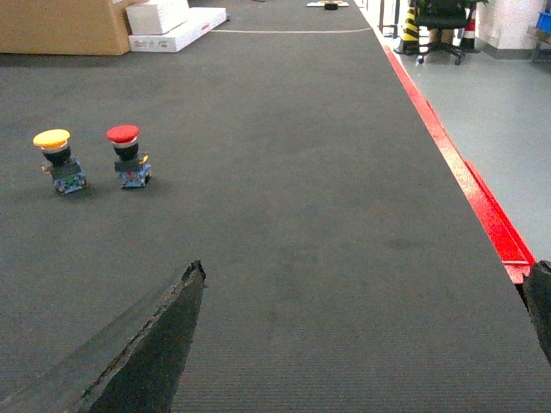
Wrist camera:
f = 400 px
What is the remaining forward travel for the fingers to reach the red strip near (x=517, y=259)?
a. 0.256 metres
b. 0.130 metres
a
The gripper must shift which way to line up with the red strip near (x=517, y=259), left or right?
a. left
b. right
b
